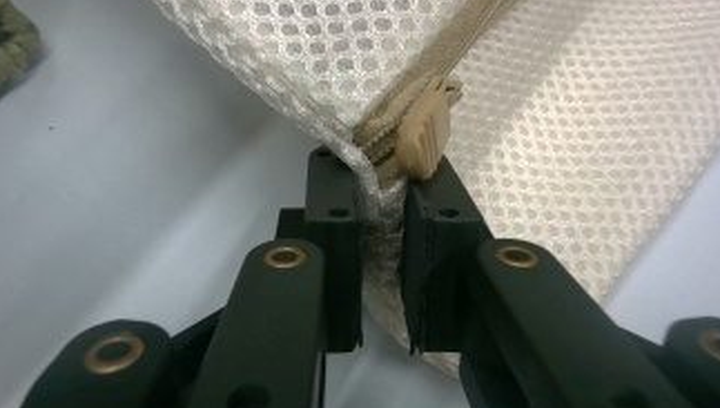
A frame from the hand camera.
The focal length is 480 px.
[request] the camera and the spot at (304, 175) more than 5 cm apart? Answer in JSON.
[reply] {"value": true}
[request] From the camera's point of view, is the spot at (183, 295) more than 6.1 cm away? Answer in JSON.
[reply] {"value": true}
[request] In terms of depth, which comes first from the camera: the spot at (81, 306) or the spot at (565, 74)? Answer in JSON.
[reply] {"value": "spot at (81, 306)"}
